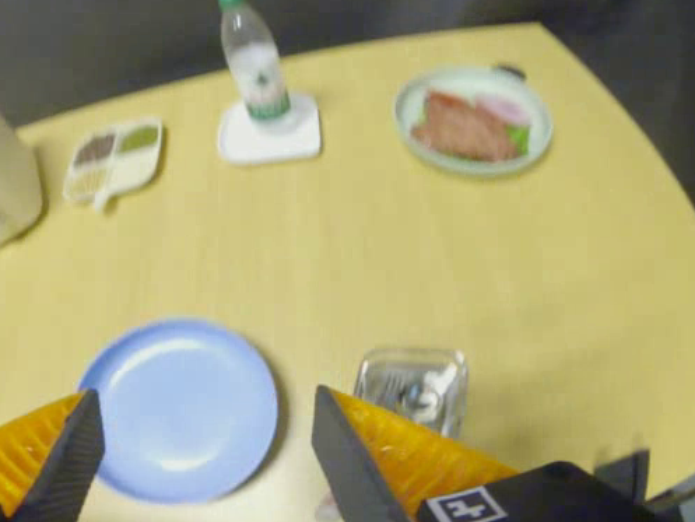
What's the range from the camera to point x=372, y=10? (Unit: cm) 60.9 cm
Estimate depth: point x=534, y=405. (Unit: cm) 34.6 cm
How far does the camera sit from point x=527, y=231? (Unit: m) 0.431 m
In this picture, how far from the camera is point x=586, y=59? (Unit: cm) 70.4 cm
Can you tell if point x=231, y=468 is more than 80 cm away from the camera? no
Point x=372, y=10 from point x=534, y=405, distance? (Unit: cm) 63.4 cm
